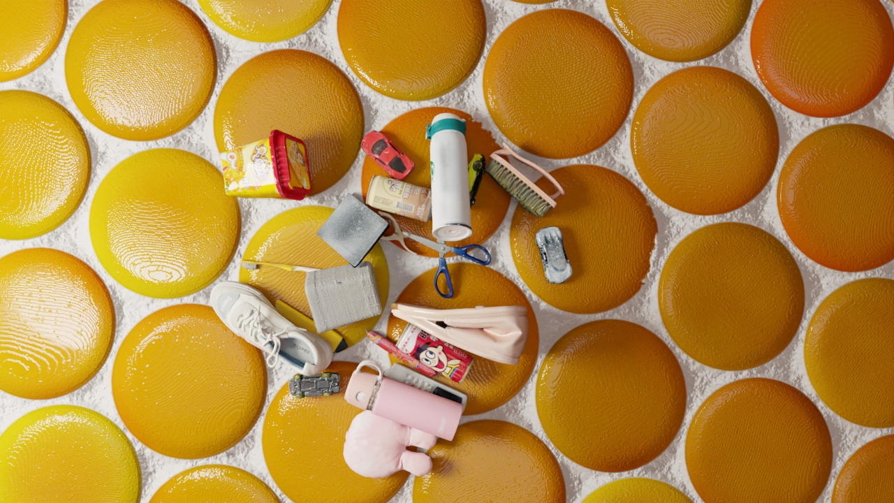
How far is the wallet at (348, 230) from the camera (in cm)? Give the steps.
Edges: (370, 208), (335, 251)
Real span across the line of sight: about 9.6 cm
Span in the image = sqrt((370 - 335)^2 + (251 - 208)^2) = 55 px
Focal length: about 640 px
Distance from the camera = focal length * real span / span in the image = 640 * 9.6 / 55 = 111.7 cm
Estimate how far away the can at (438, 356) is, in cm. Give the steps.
Edges: (400, 335), (468, 371)
Real span across the line of sight: about 13.5 cm
Span in the image = sqrt((468 - 400)^2 + (371 - 335)^2) = 77 px
Distance from the camera = focal length * real span / span in the image = 640 * 13.5 / 77 = 112.2 cm
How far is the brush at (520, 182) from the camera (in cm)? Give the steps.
Edges: (495, 151), (554, 207)
Real span across the line of sight: about 14.5 cm
Span in the image = sqrt((554 - 495)^2 + (207 - 151)^2) = 81 px
Distance from the camera = focal length * real span / span in the image = 640 * 14.5 / 81 = 114.6 cm
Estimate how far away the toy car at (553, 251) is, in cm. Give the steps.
Edges: (545, 227), (561, 283)
Real span across the line of sight: about 10.4 cm
Span in the image = sqrt((561 - 545)^2 + (283 - 227)^2) = 58 px
Distance from the camera = focal length * real span / span in the image = 640 * 10.4 / 58 = 114.8 cm
